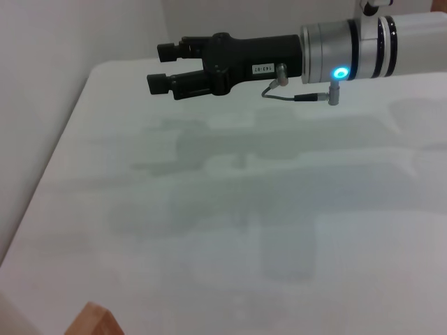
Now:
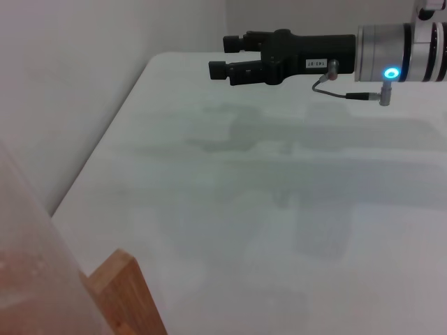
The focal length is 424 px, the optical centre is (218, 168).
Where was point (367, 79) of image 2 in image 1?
[316, 80]
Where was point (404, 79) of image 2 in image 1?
[353, 78]
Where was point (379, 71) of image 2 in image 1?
[328, 72]
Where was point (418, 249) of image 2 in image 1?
[386, 250]
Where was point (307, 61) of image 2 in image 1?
[253, 66]
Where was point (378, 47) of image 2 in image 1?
[325, 47]
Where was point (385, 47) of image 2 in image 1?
[332, 46]
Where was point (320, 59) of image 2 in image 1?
[267, 64]
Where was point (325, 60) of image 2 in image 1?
[271, 64]
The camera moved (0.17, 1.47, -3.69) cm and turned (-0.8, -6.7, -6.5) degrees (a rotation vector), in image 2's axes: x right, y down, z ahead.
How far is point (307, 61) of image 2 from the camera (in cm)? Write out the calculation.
Same point in image 1: (253, 66)
Lens distortion: small
With the camera's turn undone = (253, 66) rotated by (0.8, 6.7, 6.5) degrees = (316, 65)
Parallax in x = 316 − 307 = 9 px, too small to triangulate
Depth by eye ≈ 44.8 cm
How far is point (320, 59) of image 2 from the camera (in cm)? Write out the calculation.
Same point in image 1: (267, 64)
Lens distortion: small
With the camera's turn undone = (267, 64) rotated by (0.8, 6.7, 6.5) degrees = (331, 65)
Parallax in x = 331 − 320 = 11 px
Pixels from centre = 331 − 218 = 113 px
Depth = (focal length × move right − pixels from centre × move ahead) / parallax = (424 × 0.17 − 113 × (-3.69)) / 11 = (72.08 − (-416.97)) / 11 = 489.05 / 11 = 44.5 cm
